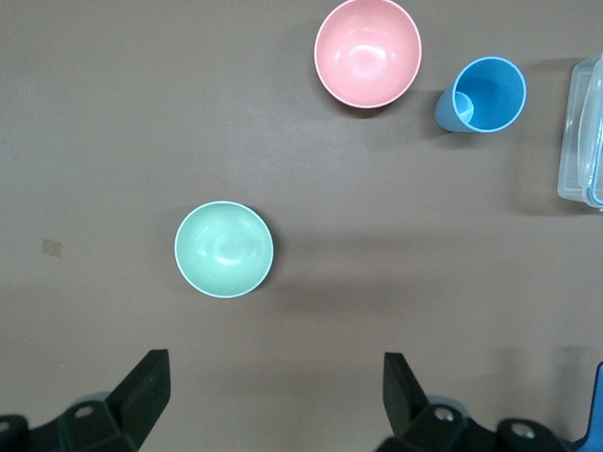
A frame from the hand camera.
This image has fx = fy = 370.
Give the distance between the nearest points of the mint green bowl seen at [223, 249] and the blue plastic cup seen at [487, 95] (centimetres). about 27 cm
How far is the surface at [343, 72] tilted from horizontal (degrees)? about 15 degrees
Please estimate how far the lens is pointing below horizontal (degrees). about 82 degrees
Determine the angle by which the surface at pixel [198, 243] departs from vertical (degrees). about 50 degrees
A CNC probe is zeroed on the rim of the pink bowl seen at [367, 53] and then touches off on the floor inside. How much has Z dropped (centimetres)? about 3 cm
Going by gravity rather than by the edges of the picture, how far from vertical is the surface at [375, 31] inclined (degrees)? about 57 degrees
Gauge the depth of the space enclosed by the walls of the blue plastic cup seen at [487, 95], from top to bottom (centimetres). about 10 cm
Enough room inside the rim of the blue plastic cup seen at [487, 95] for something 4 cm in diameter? yes
